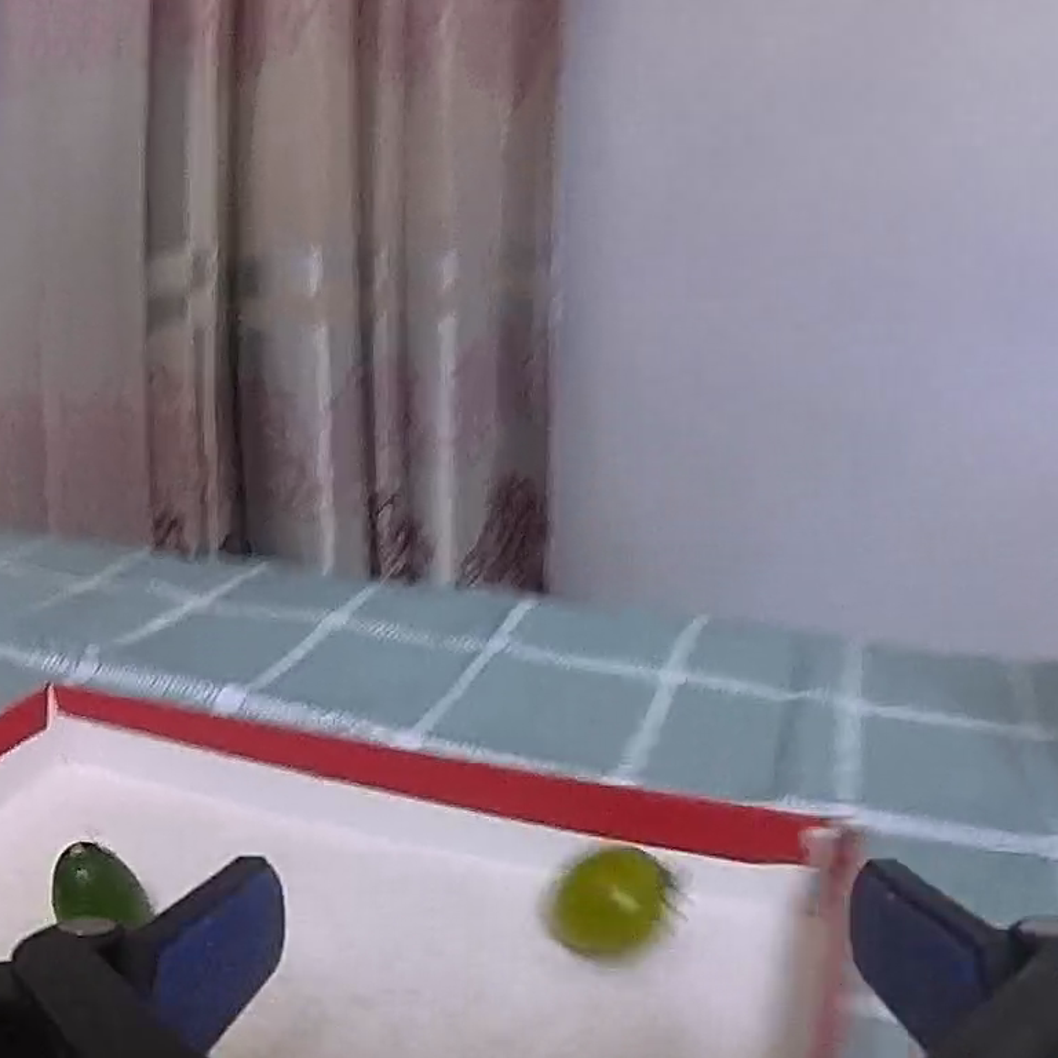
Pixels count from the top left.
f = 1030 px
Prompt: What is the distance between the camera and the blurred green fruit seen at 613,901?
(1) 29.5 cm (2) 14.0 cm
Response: 1

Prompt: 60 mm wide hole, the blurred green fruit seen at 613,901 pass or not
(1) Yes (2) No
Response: 1

